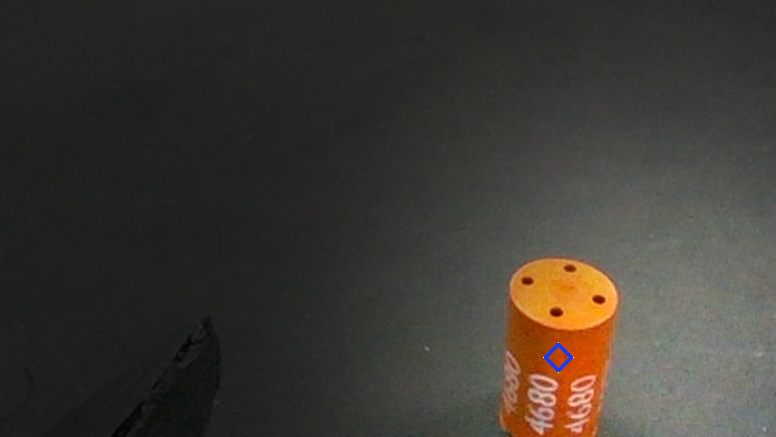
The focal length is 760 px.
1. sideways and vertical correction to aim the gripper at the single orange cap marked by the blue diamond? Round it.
0.04 m right, 0.15 m down
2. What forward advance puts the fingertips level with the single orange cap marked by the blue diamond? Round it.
Roughly 0.15 m
